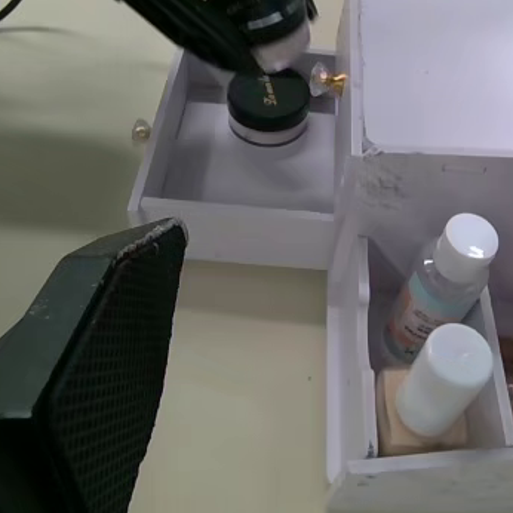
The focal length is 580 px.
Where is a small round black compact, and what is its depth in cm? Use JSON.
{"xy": [269, 106], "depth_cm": 36.3}
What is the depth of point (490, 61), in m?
0.303
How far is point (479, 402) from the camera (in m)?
0.238
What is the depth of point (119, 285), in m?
0.071
